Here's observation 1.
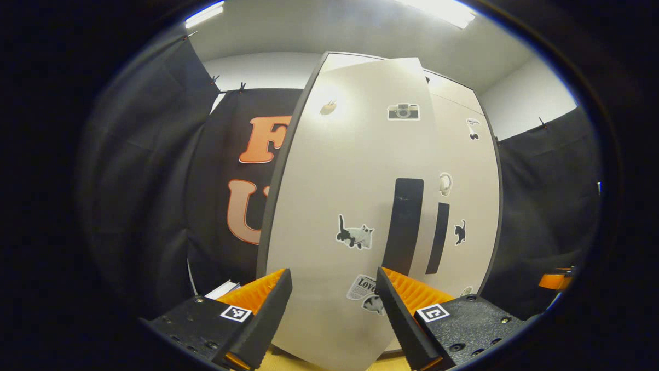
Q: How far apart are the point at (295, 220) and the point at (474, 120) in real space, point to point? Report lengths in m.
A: 0.534
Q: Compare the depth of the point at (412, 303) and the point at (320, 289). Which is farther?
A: point at (320, 289)
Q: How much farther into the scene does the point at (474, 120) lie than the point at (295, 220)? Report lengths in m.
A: 0.056
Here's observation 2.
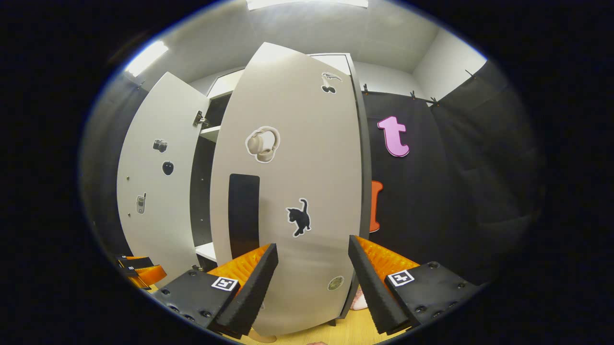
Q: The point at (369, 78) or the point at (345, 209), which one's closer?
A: point at (345, 209)
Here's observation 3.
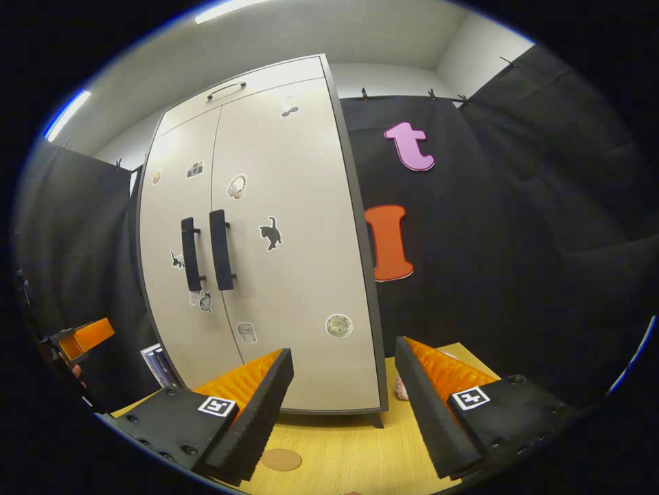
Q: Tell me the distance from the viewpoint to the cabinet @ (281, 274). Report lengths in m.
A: 0.342
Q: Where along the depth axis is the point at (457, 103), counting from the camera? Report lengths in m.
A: 0.807
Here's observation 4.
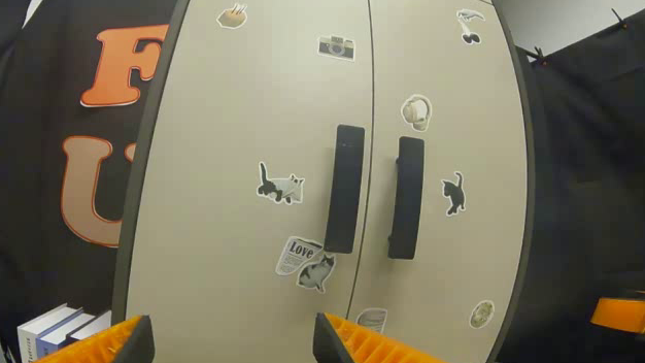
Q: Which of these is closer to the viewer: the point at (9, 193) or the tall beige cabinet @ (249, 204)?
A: tall beige cabinet @ (249, 204)
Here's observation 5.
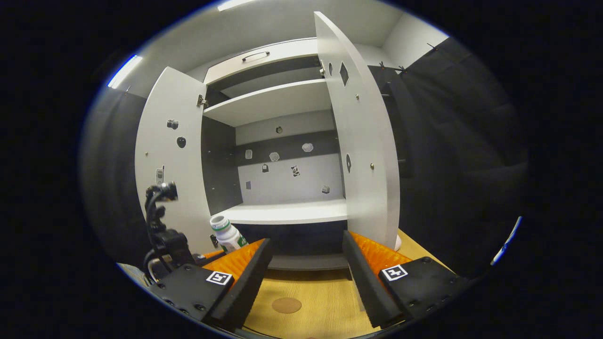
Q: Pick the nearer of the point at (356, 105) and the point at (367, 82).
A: point at (367, 82)
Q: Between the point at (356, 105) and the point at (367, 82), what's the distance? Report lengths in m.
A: 0.053
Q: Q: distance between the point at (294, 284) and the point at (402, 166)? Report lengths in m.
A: 0.935
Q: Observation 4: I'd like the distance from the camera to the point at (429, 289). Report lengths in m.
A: 0.372
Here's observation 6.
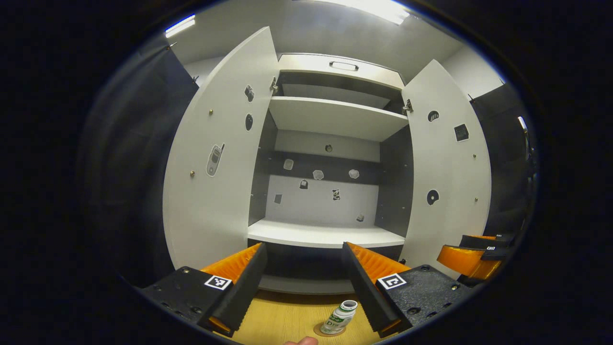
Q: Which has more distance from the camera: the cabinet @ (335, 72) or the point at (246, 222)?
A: cabinet @ (335, 72)
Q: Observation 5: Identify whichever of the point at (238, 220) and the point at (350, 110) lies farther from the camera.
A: point at (238, 220)
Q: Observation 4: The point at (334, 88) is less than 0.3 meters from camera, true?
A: no
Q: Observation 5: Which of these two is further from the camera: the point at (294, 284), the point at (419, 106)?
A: point at (419, 106)
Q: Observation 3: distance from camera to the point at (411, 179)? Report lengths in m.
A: 0.808
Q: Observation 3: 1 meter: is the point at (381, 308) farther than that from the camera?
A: no
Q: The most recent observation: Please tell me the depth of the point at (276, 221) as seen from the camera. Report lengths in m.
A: 0.593
